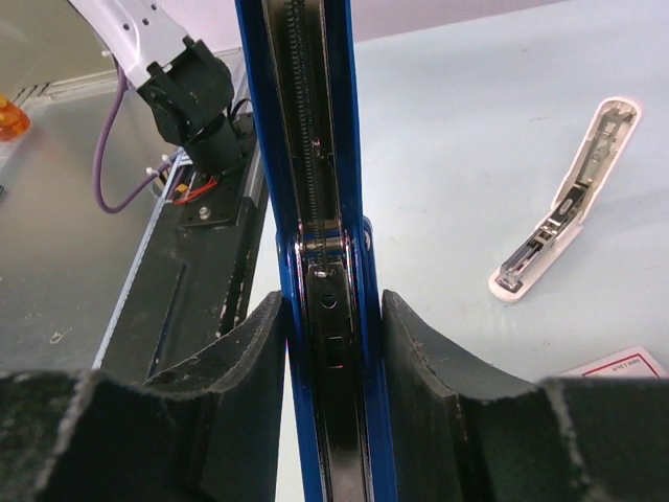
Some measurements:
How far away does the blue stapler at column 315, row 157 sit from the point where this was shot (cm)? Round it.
approximately 12 cm
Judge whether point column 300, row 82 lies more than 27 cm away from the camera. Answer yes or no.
no
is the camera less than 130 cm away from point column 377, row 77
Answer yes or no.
yes
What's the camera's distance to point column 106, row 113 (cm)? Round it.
approximately 69 cm
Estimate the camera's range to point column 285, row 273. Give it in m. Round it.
approximately 0.13 m
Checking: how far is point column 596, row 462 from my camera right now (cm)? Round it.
approximately 3 cm
